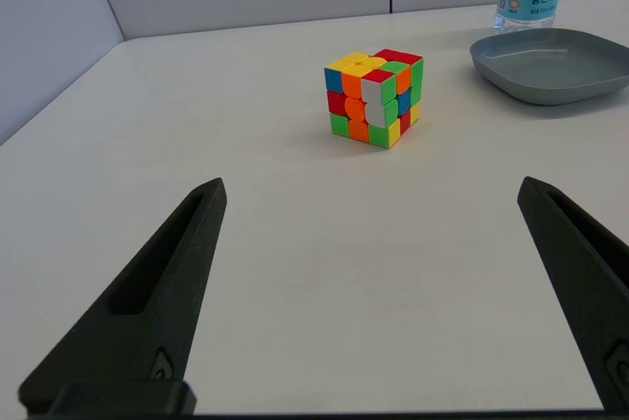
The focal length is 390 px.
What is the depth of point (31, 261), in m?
0.25
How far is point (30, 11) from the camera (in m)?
0.42
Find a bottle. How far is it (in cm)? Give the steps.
Position in the image: (518, 5)
Endpoints: (497, 9), (555, 9)
Size in the image = 555 - 497 = 58 px
True size ~ 6.3 cm
Depth = focal length * true size / size in the image = 390 * 6.3 / 58 = 42.4 cm
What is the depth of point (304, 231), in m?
0.25
